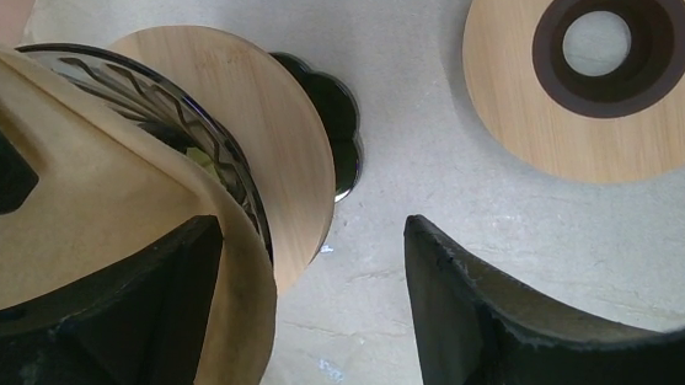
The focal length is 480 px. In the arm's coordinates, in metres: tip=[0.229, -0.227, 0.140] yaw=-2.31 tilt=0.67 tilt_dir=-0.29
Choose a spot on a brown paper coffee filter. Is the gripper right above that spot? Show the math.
Brown paper coffee filter: pixel (107, 181)
Spot straight below the gripper: (343, 193)
Offset right in the picture: about -0.055 m
Offset up in the picture: about 0.015 m
Picture right, in the arm's axes = (cos(yaw), sin(yaw)) = (cos(-2.31), sin(-2.31)) = (-0.674, -0.739)
Picture up, in the arm's axes = (-sin(yaw), cos(yaw)) = (0.739, -0.674)
Move = offset right * picture right + offset up * picture up = -0.055 * (-0.674, -0.739) + 0.015 * (0.739, -0.674) = (0.048, 0.031) m
Goal = tip + move = (0.229, -0.227) + (0.048, 0.031) = (0.277, -0.196) m
Length of the move = sqrt(0.048^2 + 0.031^2) = 0.057 m
Lined up (within 0.02 m)? 0.057 >= 0.02, so no
